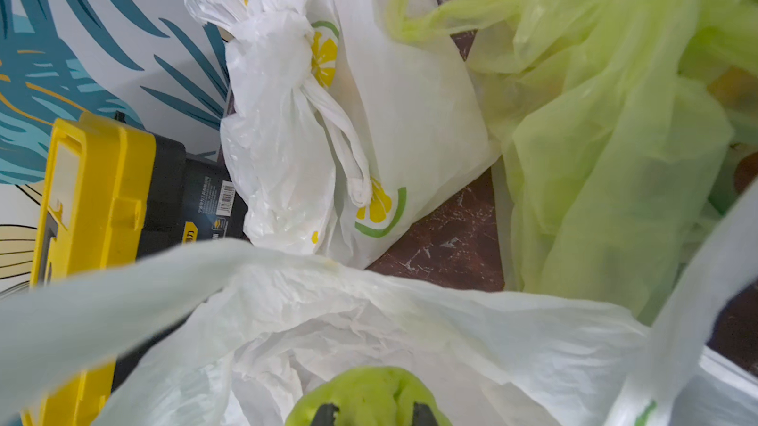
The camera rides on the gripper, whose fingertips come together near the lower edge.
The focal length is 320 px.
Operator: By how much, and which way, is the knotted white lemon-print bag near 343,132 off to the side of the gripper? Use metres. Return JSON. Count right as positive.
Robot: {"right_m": -0.023}
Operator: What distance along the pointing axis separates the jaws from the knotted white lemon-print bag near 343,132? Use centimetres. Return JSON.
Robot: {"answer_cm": 18.0}
